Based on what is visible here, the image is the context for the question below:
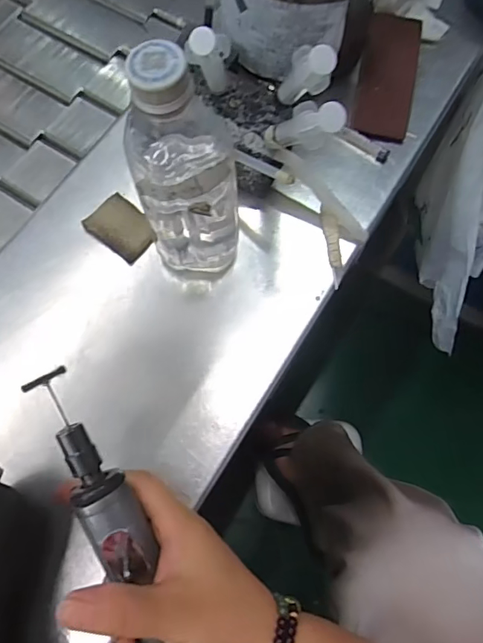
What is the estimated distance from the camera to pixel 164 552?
268 millimetres

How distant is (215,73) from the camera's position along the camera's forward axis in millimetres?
378

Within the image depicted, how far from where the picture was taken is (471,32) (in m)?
0.477

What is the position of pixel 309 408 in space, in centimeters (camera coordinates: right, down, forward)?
(16.1, 20.5, 114.3)

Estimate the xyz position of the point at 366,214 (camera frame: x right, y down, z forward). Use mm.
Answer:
(107, -92, 415)

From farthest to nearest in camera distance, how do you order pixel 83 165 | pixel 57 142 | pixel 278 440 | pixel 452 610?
pixel 278 440 > pixel 57 142 > pixel 83 165 > pixel 452 610

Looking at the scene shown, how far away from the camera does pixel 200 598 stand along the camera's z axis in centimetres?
24.7

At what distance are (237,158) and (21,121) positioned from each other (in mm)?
260

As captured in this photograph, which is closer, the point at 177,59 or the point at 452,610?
the point at 177,59

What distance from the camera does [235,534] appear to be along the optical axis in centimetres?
102.4

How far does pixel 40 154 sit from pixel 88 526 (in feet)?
1.215

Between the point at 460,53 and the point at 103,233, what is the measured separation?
0.385 metres

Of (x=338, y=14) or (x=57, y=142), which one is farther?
(x=57, y=142)

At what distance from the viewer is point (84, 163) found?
426mm

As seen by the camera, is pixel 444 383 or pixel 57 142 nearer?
pixel 57 142

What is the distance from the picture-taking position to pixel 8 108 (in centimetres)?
49.5

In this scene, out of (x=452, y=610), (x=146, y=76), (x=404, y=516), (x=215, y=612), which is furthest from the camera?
(x=404, y=516)

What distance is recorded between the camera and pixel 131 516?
0.276 m

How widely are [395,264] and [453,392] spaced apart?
1.471ft

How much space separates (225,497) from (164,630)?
0.833m

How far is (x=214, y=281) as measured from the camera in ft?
1.289

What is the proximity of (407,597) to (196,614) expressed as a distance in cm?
16.0

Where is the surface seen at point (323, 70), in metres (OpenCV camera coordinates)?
(0.049, -0.150, 0.287)
